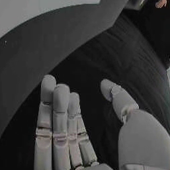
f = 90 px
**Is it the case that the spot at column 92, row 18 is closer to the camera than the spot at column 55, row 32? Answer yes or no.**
no

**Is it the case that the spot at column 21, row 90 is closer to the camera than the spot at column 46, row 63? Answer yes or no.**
yes

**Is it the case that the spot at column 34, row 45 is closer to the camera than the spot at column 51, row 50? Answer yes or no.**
yes

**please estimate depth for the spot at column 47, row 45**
roughly 22.8 centimetres

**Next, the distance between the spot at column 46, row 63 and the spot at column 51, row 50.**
roughly 4.0 centimetres

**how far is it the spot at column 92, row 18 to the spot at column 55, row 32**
roughly 19.0 centimetres

